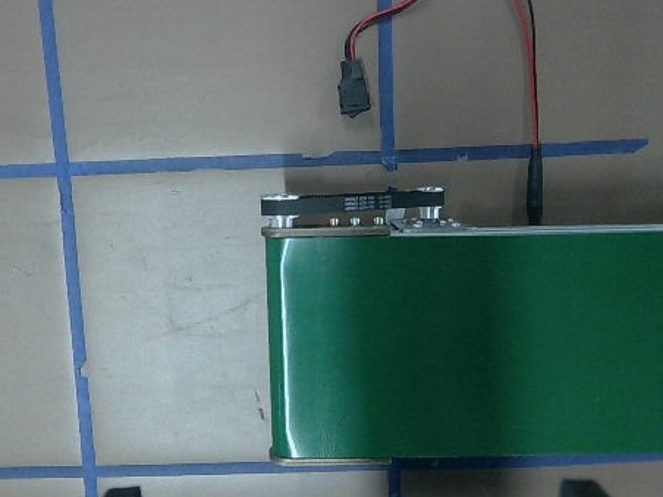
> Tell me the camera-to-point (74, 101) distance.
Somewhere near 489 mm.
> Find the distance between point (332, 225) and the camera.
It's roughly 438 mm from the lens.
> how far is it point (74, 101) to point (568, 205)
The distance is about 372 mm.
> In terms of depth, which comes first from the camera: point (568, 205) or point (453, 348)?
point (453, 348)
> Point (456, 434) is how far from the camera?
About 449 mm from the camera.
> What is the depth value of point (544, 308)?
It's about 437 mm away.
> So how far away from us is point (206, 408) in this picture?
Point (206, 408) sits about 527 mm away.
